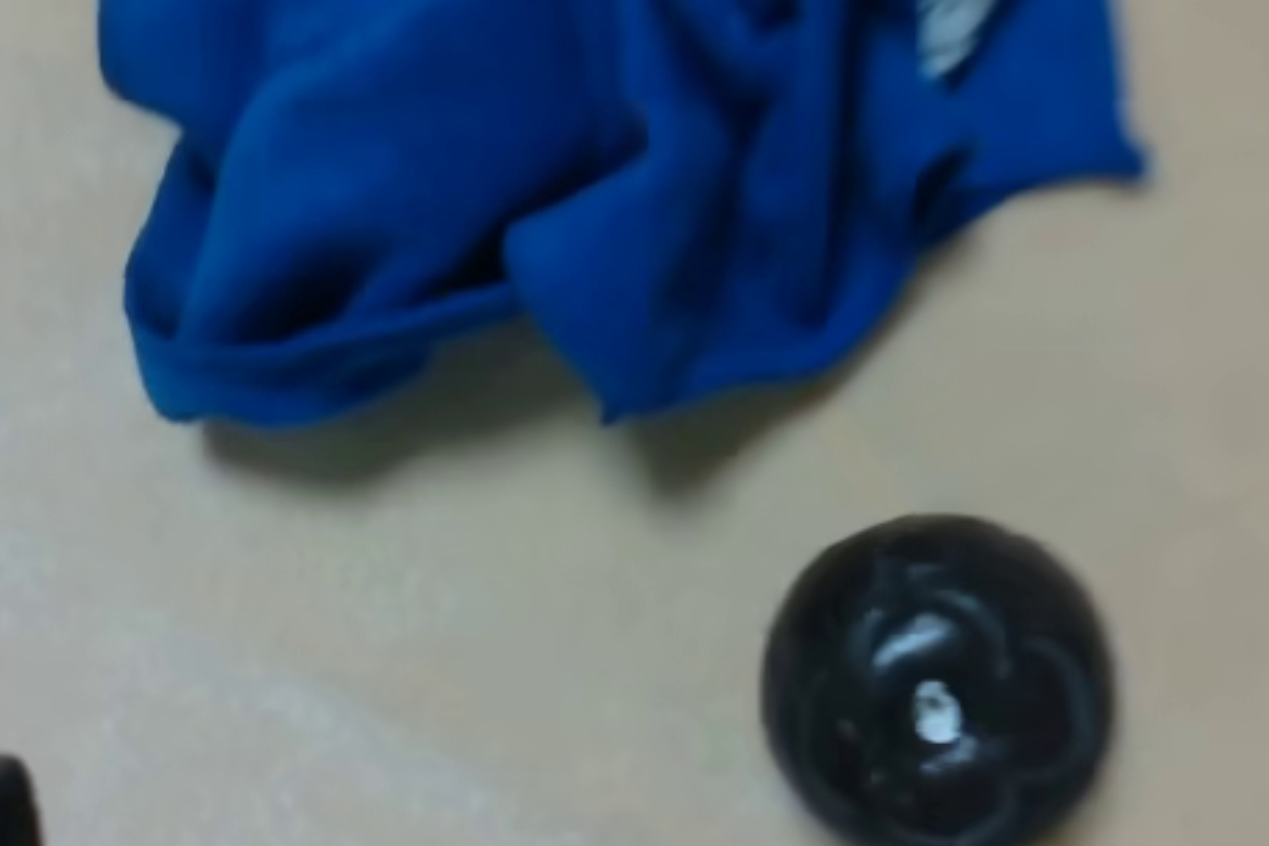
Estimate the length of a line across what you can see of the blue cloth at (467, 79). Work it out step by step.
Physical size ≈ 16.8 cm
Endpoints: (116, 88), (1115, 64)
Apparent size = sqrt((1115 - 116)^2 + (88 - 64)^2) = 999 px
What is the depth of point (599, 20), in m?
0.256
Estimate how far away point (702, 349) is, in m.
0.276
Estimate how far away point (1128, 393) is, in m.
0.293
